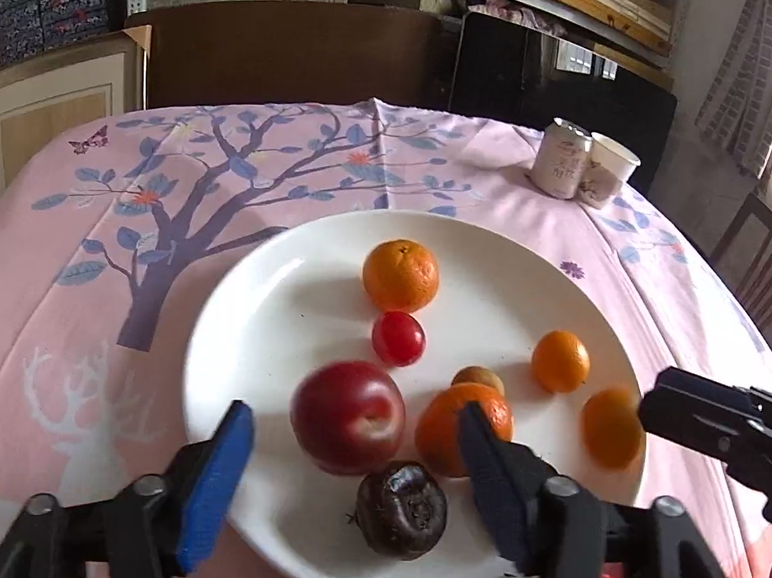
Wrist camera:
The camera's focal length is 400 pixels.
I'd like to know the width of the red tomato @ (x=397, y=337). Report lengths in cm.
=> Somewhere near 2.9 centimeters.
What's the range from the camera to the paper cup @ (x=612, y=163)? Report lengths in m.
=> Its depth is about 0.392 meters.
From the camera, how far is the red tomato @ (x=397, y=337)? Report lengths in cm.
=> Looks like 20.9 centimeters.
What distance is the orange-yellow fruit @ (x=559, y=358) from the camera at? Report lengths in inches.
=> Roughly 8.0 inches.
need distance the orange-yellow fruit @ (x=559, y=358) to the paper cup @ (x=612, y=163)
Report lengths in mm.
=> approx 347 millimeters
